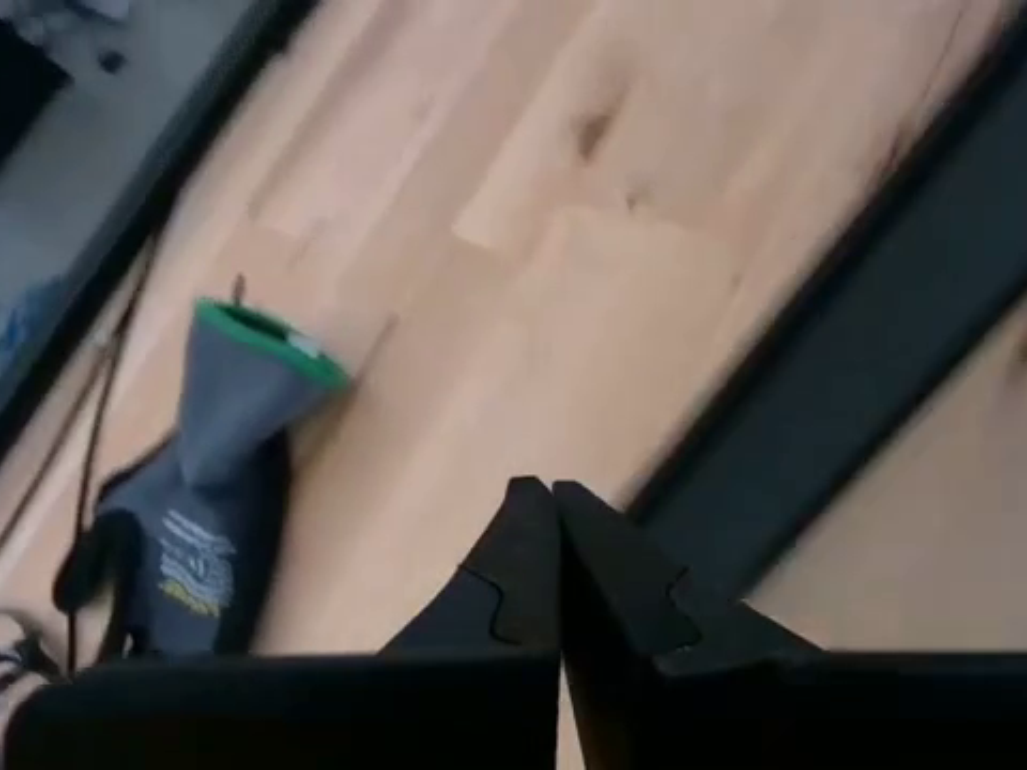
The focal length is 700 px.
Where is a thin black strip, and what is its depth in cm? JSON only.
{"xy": [912, 268], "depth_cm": 24.9}
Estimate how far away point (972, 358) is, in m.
0.233
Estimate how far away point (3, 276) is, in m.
1.952
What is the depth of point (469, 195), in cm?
33.3
